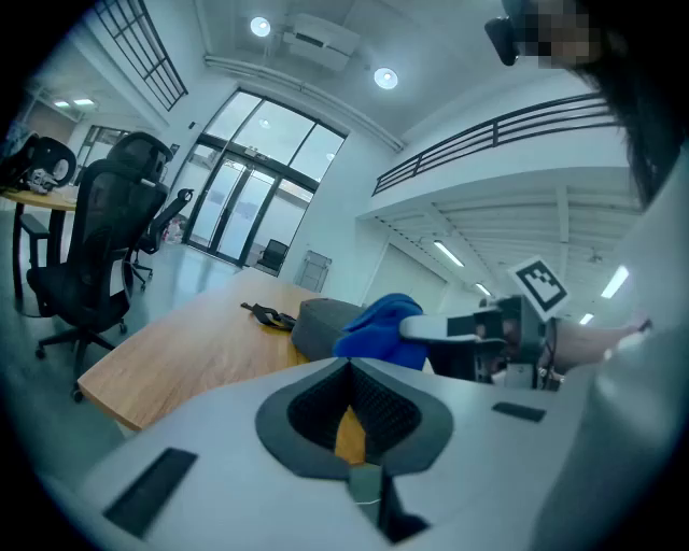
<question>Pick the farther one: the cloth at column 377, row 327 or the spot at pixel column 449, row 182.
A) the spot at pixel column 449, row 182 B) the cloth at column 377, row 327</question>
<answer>A)</answer>
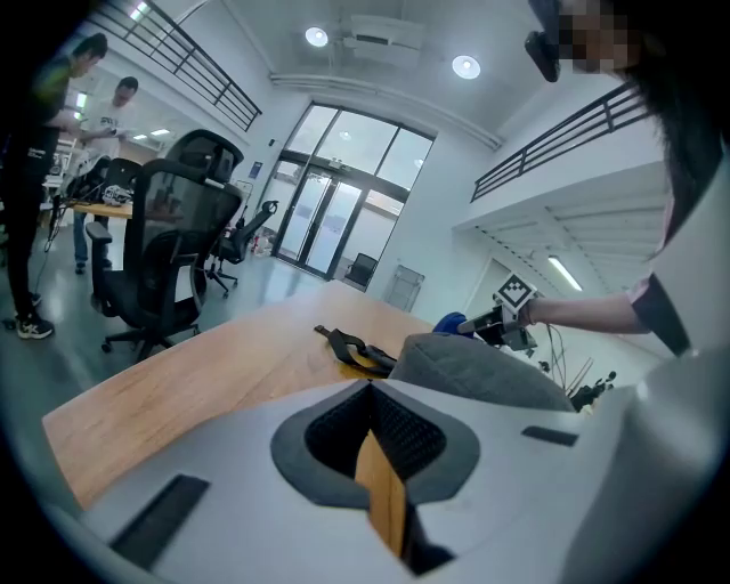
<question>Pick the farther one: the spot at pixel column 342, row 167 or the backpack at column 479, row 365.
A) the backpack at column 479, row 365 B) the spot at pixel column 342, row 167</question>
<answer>B)</answer>
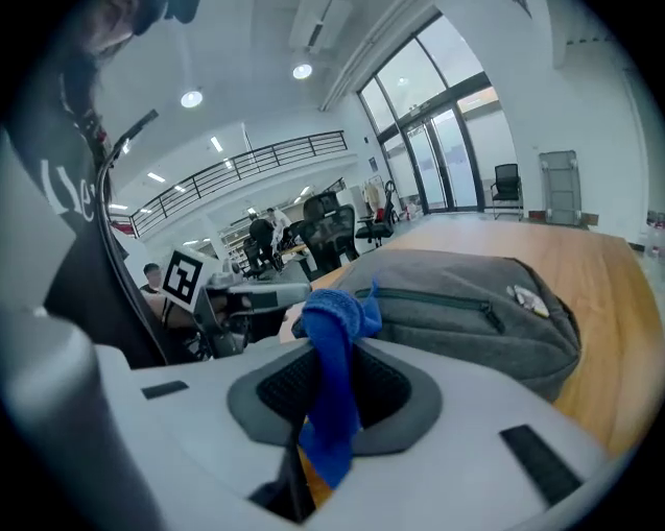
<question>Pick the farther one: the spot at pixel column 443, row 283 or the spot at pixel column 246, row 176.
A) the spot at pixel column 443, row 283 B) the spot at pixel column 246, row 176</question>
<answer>B)</answer>
